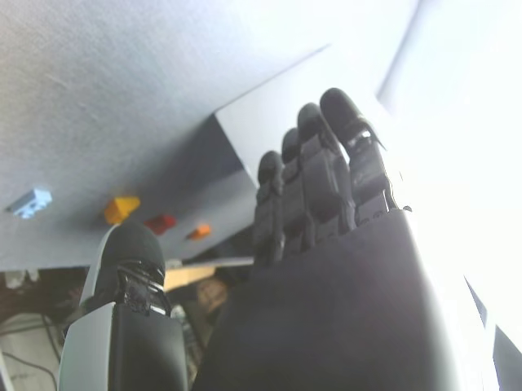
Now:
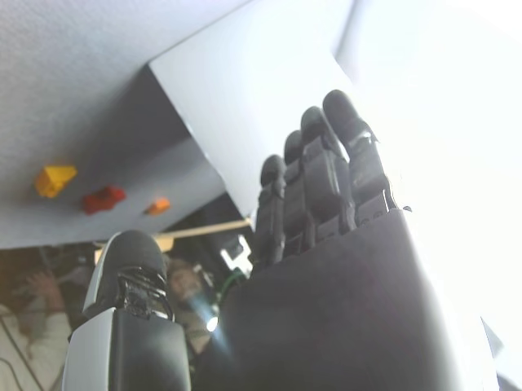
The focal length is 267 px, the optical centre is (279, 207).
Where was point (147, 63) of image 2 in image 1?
[213, 113]
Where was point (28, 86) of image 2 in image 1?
[117, 134]
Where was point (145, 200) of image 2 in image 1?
[190, 227]
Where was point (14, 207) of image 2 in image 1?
[83, 232]
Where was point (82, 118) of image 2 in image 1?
[153, 158]
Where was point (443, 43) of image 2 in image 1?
[489, 88]
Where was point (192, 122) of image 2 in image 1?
[252, 166]
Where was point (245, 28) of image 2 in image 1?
[301, 83]
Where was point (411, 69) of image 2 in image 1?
[455, 111]
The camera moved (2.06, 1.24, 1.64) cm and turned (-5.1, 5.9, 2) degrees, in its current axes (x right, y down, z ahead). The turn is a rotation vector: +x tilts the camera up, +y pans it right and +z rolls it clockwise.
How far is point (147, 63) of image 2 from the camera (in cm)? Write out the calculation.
In image 1: (213, 113)
Lens distortion: small
With the camera's turn undone = (213, 113) rotated by (5.1, -5.9, -2) degrees = (176, 85)
Disparity in x = 176 − 147 = 29 px
Pixels from centre = 176 − 279 = -103 px
Depth = (focal length × move right − pixels from centre × move ahead) ÷ disparity = (267 × 2.06 − (-103) × 1.64) ÷ 29 = (550.02 − (-168.92)) ÷ 29 = 718.94 ÷ 29 = 24.8 cm
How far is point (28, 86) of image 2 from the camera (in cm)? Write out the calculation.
In image 1: (117, 134)
Lens distortion: too large to triangulate
Depth ≈ 19.5 cm
